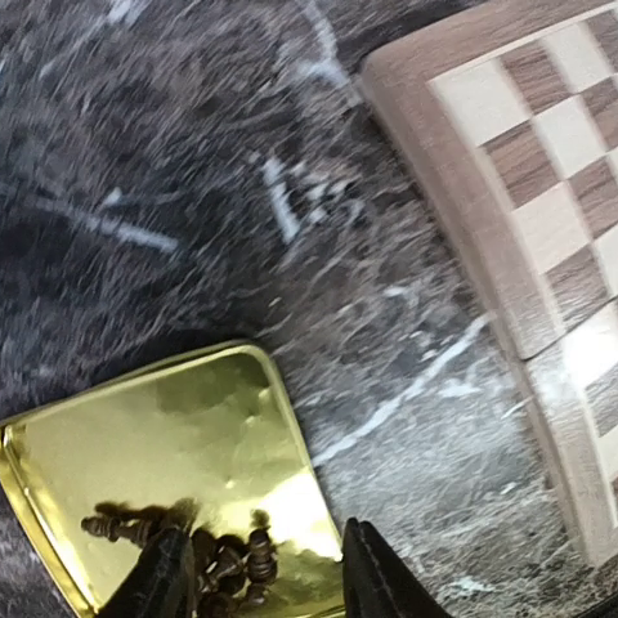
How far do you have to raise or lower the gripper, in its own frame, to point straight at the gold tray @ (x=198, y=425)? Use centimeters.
down 4.8

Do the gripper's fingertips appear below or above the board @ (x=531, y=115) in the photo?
below

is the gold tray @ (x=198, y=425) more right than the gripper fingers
no

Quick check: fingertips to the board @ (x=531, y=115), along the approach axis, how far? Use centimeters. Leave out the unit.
10.8

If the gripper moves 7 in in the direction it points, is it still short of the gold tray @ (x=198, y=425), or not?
no

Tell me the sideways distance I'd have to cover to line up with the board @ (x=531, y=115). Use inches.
right 4.4

